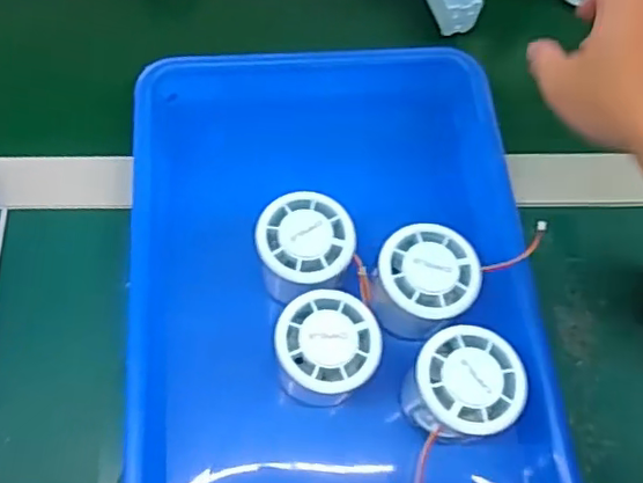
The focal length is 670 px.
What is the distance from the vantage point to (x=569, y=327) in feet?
1.484

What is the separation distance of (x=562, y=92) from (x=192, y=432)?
0.291m

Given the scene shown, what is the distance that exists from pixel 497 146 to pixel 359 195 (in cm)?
9.9

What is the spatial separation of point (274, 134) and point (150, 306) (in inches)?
6.24

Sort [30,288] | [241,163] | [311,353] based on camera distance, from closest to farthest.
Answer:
[311,353] → [30,288] → [241,163]

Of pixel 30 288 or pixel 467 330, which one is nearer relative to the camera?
pixel 467 330

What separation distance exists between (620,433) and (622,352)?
0.050 m

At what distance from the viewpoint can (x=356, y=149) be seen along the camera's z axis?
0.490 meters

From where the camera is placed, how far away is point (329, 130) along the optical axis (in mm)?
494

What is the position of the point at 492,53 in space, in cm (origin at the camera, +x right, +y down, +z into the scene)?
(14.2, -15.9, 58.2)

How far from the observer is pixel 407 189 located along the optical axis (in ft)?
1.572

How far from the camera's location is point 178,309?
0.421m

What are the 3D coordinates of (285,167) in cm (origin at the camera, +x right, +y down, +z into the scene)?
(-2.8, -5.4, 48.4)

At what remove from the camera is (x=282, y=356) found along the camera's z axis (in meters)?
0.370

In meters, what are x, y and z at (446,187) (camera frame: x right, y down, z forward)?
(0.085, -0.038, 0.474)

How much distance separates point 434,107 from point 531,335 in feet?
0.568

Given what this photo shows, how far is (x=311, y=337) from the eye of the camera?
371 millimetres

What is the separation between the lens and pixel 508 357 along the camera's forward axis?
1.248 feet

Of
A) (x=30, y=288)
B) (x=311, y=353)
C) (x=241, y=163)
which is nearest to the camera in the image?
(x=311, y=353)

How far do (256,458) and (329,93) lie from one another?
261 mm

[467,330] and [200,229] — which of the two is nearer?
[467,330]

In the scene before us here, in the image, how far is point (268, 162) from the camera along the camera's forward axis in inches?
18.94

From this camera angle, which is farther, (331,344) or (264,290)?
(264,290)
